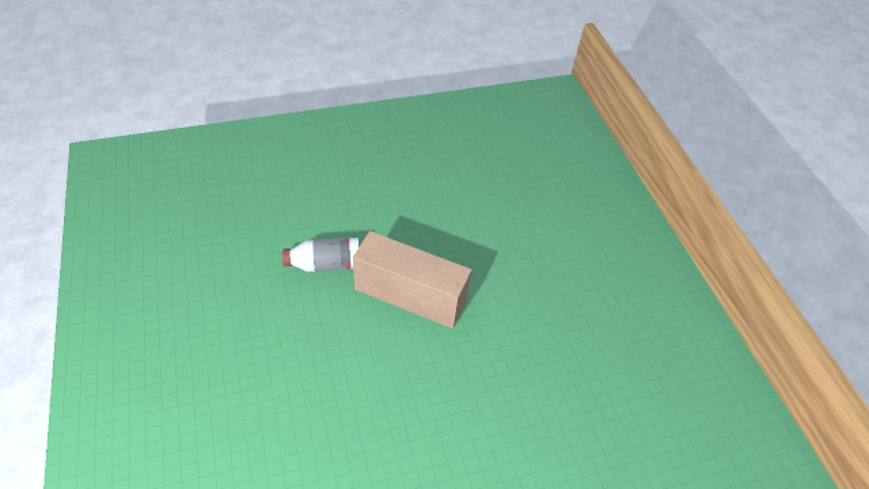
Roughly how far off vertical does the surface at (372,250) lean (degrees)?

90 deg.

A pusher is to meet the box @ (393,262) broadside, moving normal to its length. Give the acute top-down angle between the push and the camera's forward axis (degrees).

23 deg.

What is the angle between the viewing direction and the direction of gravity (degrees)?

38 deg.

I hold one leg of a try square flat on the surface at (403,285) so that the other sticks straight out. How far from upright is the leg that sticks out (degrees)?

89 deg.

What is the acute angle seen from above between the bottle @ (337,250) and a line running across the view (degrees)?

7 deg.

